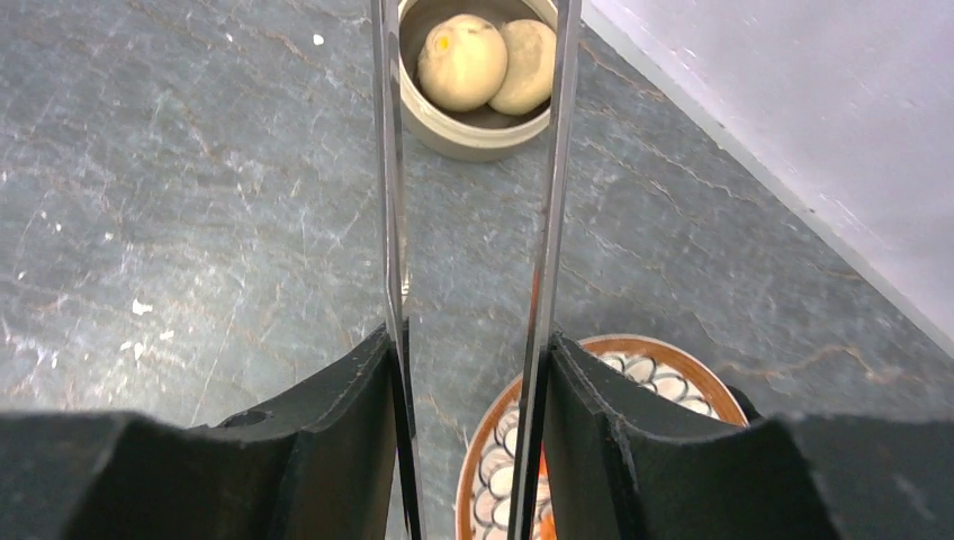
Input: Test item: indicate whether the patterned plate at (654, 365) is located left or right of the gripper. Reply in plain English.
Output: Should be right.
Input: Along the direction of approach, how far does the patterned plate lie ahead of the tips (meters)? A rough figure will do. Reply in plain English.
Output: Roughly 0.07 meters.
